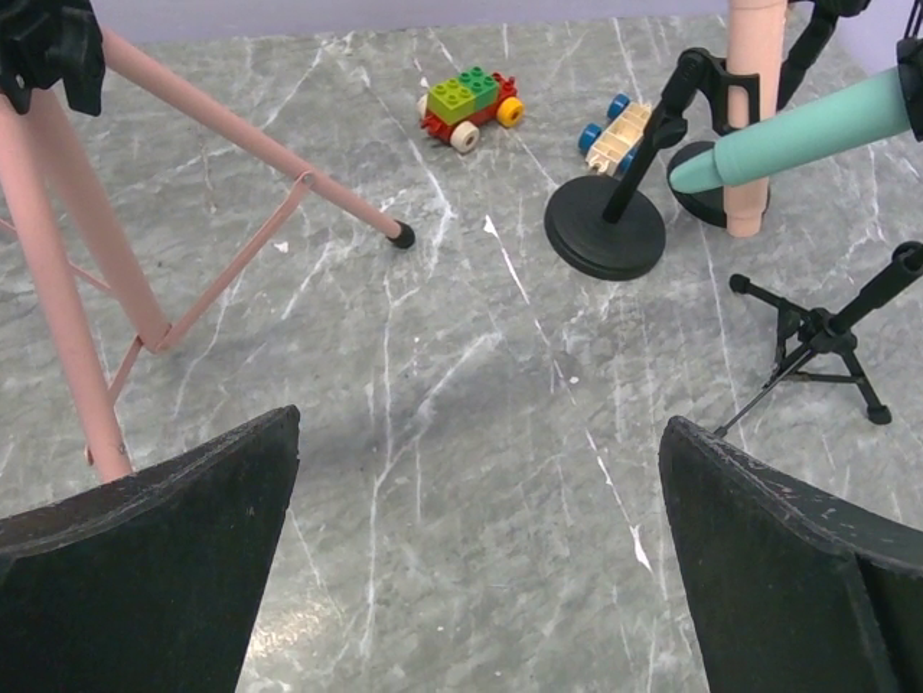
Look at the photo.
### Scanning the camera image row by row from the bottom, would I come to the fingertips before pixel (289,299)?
Yes

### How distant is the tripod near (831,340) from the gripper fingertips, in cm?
About 39.8 centimetres

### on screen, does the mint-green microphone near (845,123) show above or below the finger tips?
Above

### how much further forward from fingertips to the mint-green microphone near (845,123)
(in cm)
About 20.9 centimetres

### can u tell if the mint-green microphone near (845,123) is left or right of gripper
Right

